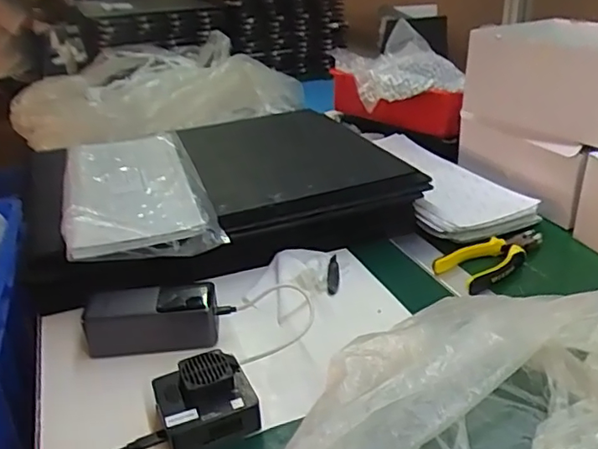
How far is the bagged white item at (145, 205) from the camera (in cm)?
72.0
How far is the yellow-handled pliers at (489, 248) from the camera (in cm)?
68.8
